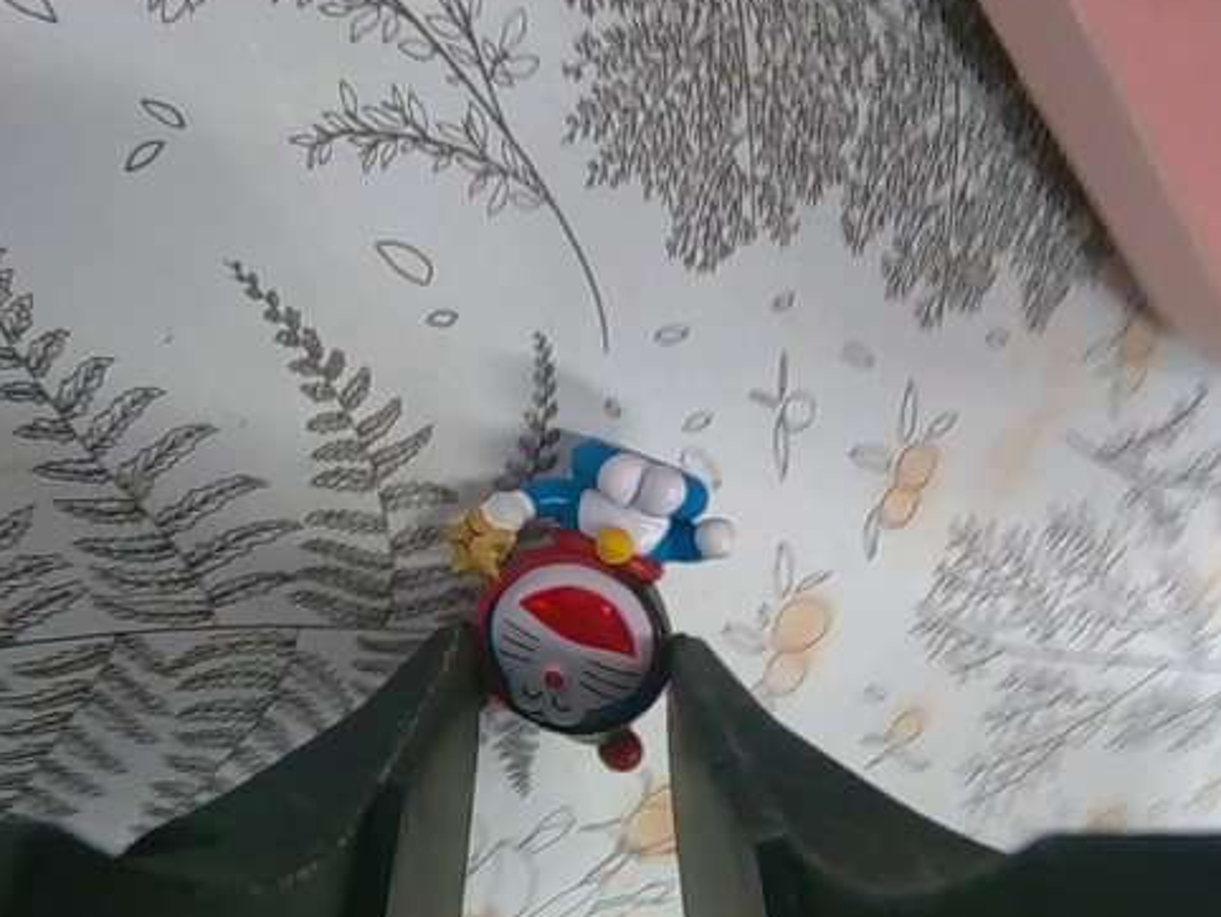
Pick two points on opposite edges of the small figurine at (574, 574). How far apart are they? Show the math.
Physical span ≈ 4.0 cm
Opposite edges: (517, 710), (627, 452)
Span in the image = √((627 − 517)² + (710 − 452)²) = 280 px
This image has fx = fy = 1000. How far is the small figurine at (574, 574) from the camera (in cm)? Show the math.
Depth = focal length × physical span / span in the image = 1000 × 4.0 / 280 = 14.3 cm
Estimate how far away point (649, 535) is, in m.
0.141
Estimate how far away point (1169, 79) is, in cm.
14.5
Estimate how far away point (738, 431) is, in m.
0.166
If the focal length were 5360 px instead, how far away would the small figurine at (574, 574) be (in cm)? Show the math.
Depth = focal length × physical span / span in the image = 5360 × 4.0 / 280 = 76.6 cm
